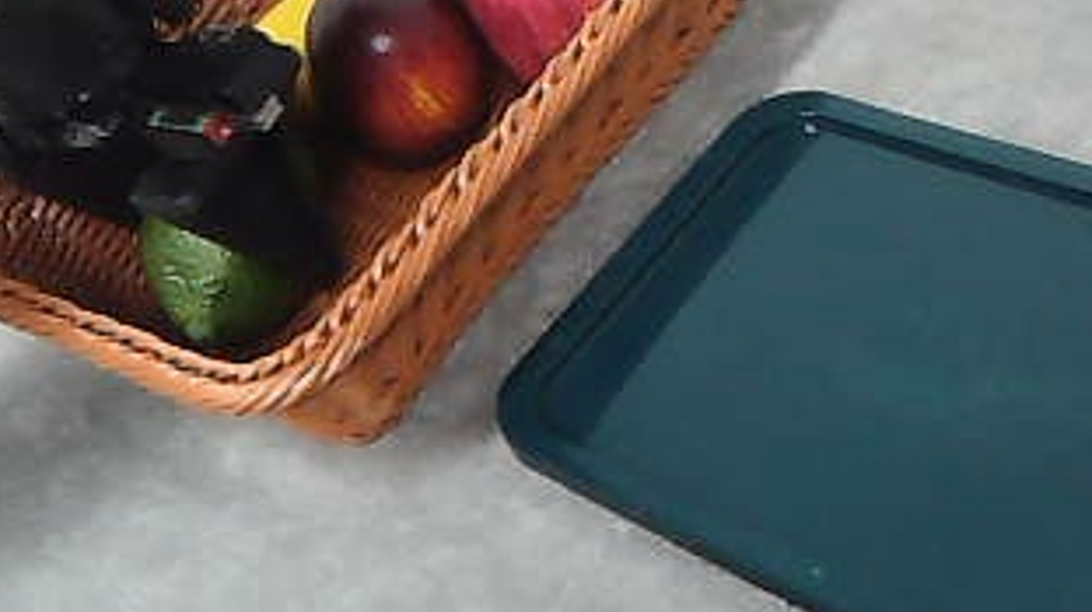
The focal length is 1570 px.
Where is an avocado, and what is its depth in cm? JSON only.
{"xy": [215, 278], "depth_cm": 49.2}
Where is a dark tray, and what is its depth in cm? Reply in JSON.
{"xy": [1051, 438], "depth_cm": 41.8}
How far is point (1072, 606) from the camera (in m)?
0.39
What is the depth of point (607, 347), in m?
0.49
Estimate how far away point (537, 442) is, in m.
0.47
